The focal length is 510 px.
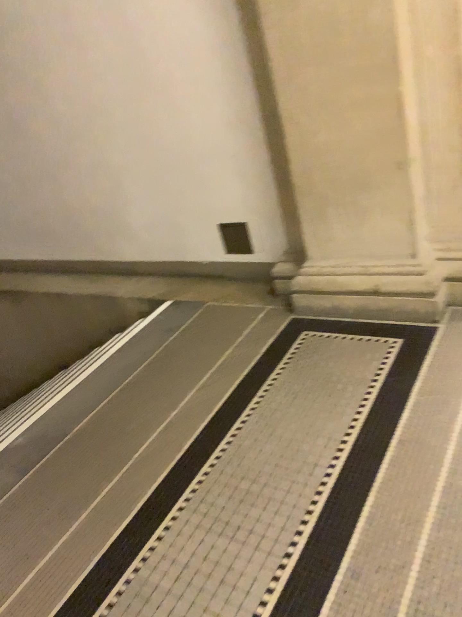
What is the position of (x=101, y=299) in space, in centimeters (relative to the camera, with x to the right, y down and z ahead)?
(-95, -2, 377)

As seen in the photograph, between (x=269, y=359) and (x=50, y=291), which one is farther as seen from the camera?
(x=50, y=291)

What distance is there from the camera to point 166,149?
10.0 feet

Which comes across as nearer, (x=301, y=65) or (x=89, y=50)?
(x=301, y=65)

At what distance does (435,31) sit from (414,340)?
1238mm

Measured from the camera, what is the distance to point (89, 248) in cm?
396

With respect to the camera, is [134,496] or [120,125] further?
[120,125]

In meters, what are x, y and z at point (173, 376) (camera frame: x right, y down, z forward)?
(-0.28, 0.36, 2.50)

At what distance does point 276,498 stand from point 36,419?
4.56ft

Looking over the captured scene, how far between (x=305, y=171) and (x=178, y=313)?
47.5 inches

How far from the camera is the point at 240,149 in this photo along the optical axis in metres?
2.80

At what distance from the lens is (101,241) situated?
12.6 ft

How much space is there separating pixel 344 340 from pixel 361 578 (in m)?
1.19

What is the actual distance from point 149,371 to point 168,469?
30.0 inches

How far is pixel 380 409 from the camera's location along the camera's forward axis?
1922mm

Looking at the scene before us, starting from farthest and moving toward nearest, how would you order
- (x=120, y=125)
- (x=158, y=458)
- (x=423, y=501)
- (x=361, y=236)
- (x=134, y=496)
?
(x=120, y=125), (x=361, y=236), (x=158, y=458), (x=134, y=496), (x=423, y=501)

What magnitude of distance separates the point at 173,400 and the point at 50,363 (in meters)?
2.65

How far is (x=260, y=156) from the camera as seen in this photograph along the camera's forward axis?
2762 mm

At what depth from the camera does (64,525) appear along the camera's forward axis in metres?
1.81

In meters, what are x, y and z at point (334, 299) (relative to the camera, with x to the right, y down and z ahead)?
(0.52, -0.01, 2.53)

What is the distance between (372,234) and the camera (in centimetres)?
235

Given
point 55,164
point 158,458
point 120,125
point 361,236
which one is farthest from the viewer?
point 55,164

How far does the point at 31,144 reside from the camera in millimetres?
3689
